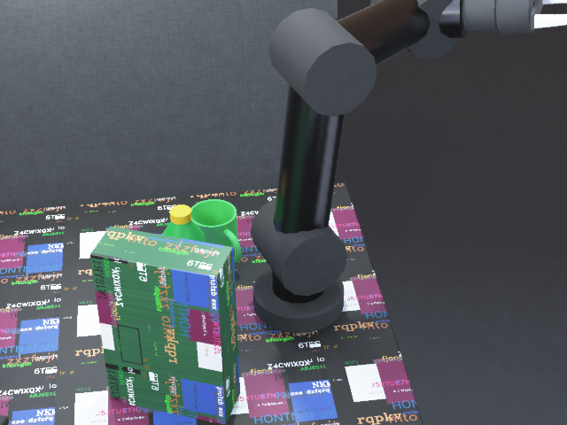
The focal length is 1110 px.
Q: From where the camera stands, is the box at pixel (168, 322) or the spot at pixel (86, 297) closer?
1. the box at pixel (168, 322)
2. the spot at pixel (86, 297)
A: 1
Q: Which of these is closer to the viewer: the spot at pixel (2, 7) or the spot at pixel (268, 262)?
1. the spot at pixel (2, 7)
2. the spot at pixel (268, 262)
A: 2
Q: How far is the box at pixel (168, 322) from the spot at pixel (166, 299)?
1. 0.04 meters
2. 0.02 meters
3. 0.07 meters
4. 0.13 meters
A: 1
